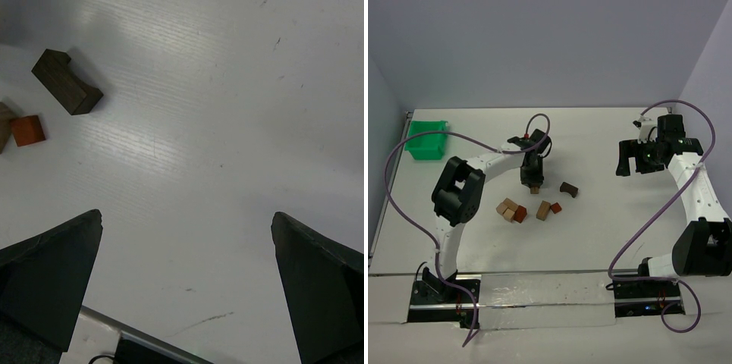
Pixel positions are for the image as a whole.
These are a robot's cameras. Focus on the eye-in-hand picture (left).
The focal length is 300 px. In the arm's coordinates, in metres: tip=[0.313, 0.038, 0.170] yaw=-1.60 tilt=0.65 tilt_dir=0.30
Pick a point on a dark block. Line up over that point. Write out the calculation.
Dark block: at (67, 80)
Going straight down, the gripper lands at: (230, 158)
Offset right in the image ≈ -0.155 m
Offset up in the image ≈ 0.074 m
Image right, in the arm's axes = (cos(yaw), sin(yaw)) = (cos(-1.60), sin(-1.60)) = (-0.029, -1.000)
Image up, in the arm's axes = (-sin(yaw), cos(yaw)) = (1.000, -0.029)
Move = offset right · image right + offset up · image up = -0.155 · (-0.029, -1.000) + 0.074 · (1.000, -0.029) = (0.078, 0.153) m
New position = tip + move = (0.313, 0.038) + (0.078, 0.153) = (0.391, 0.191) m
Distance to move = √(0.078² + 0.153²) = 0.172 m
Lined up before moving (within 0.02 m)? 0.172 ≥ 0.02, so no
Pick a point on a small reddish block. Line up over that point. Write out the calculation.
Small reddish block: at (27, 129)
Going straight down, the gripper lands at: (230, 158)
Offset right in the image ≈ -0.224 m
Offset up in the image ≈ 0.025 m
Image right, in the arm's axes = (cos(yaw), sin(yaw)) = (cos(-1.60), sin(-1.60)) = (-0.029, -1.000)
Image up, in the arm's axes = (-sin(yaw), cos(yaw)) = (1.000, -0.029)
Move = offset right · image right + offset up · image up = -0.224 · (-0.029, -1.000) + 0.025 · (1.000, -0.029) = (0.031, 0.223) m
New position = tip + move = (0.313, 0.038) + (0.031, 0.223) = (0.344, 0.261) m
Distance to move = √(0.031² + 0.223²) = 0.225 m
Lined up before moving (within 0.02 m)? 0.225 ≥ 0.02, so no
